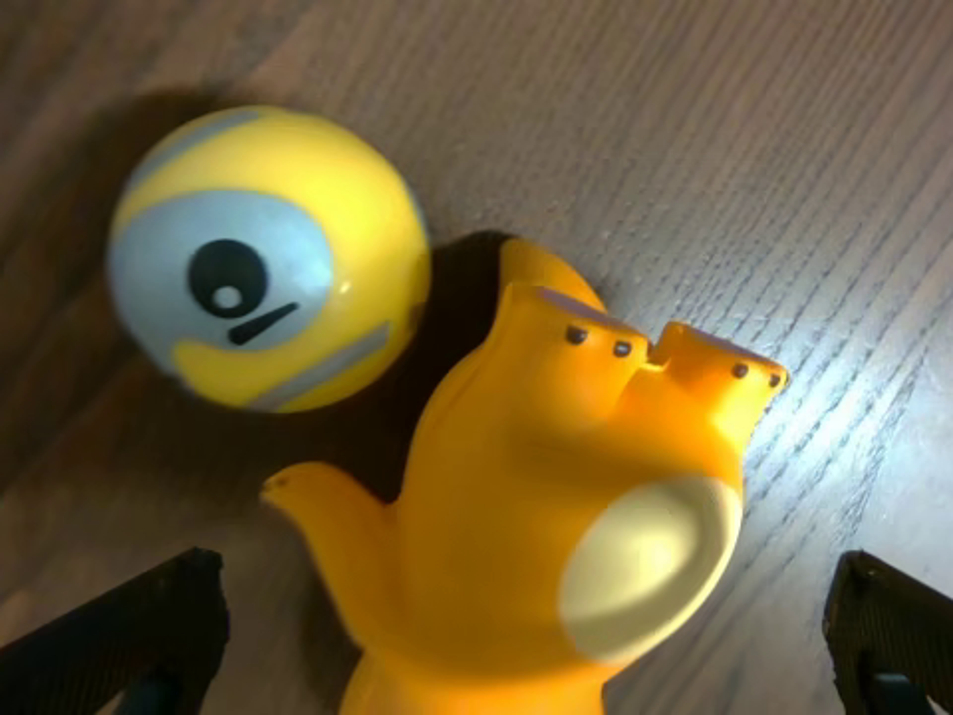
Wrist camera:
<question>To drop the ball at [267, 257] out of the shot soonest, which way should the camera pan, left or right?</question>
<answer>right</answer>
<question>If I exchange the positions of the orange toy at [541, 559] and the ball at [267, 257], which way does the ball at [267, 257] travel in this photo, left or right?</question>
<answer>right</answer>
